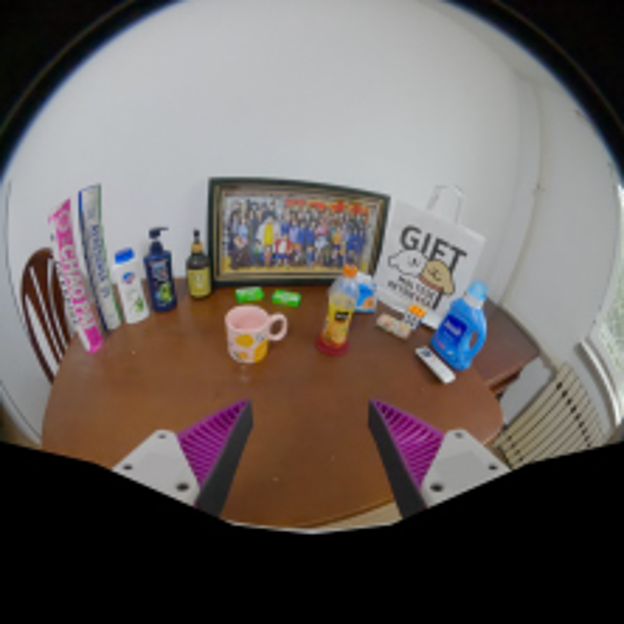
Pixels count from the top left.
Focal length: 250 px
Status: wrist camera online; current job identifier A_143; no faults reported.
**dist the white GIFT bag seen at <431, 260> to the white bottle seen at <127, 285>?**
0.87 metres

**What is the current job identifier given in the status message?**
A_143

**How much distance separates the camera from the dark bottle seen at <161, 271>?**
0.55 metres

**how far is it the orange bottle seen at <341, 310> to the round wooden table seen at <307, 392>**
0.19 metres

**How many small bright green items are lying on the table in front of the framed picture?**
There are two small bright green items.

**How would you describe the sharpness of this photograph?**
The photograph is somewhat blurry and low in resolution, so fine details are soft.

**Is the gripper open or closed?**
The gripper is open.

